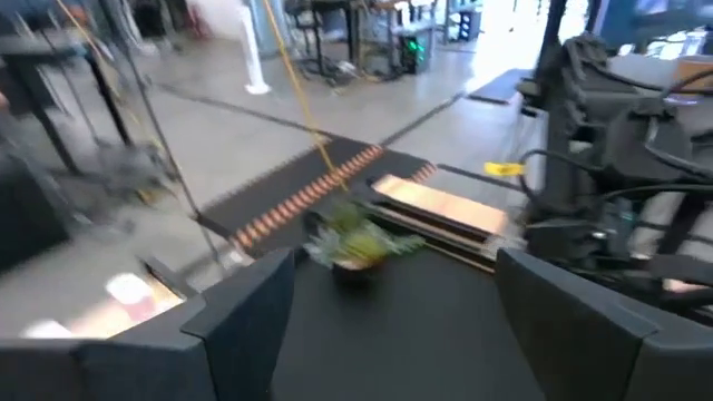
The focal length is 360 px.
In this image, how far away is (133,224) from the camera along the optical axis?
7.215 feet

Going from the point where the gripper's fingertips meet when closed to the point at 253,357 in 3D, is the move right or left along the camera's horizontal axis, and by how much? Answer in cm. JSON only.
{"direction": "left", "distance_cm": 3.3}

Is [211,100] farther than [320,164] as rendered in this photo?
Yes

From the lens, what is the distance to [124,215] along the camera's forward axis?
2282 millimetres

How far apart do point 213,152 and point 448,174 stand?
1.902 meters

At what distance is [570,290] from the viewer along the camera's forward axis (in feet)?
0.246

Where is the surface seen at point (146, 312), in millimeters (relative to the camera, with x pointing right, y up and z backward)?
(-214, -109, -360)

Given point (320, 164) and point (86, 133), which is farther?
point (86, 133)

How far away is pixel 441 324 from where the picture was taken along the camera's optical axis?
1.770 feet

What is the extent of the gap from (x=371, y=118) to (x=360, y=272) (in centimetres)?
303.8

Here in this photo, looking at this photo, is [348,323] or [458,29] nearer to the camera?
[348,323]

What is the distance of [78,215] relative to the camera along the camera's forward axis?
221.1 cm

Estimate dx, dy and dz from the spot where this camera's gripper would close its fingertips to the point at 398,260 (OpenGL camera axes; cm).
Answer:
(6.0, -8.3, -54.9)

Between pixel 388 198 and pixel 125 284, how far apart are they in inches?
21.52

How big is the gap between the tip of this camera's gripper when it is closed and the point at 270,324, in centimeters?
4.0

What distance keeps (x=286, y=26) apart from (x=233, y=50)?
1.084m

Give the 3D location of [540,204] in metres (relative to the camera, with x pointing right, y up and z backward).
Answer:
(0.260, 0.000, -0.515)

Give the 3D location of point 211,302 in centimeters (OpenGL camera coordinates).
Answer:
(-2.9, -1.9, -7.1)

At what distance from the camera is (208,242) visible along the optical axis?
6.617 ft

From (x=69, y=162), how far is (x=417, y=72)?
12.424 ft

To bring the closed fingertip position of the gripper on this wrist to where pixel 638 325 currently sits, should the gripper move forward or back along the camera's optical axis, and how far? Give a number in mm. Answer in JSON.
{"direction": "back", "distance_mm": 49}

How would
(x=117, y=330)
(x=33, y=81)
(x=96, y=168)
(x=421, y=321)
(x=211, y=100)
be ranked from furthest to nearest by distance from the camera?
(x=211, y=100), (x=96, y=168), (x=33, y=81), (x=421, y=321), (x=117, y=330)

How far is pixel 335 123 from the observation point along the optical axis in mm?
3416

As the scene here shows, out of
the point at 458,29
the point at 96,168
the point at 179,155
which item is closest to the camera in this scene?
the point at 96,168

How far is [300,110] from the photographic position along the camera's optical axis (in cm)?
371.4

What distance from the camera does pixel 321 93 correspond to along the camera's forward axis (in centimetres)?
413.9

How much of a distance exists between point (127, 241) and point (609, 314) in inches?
96.12
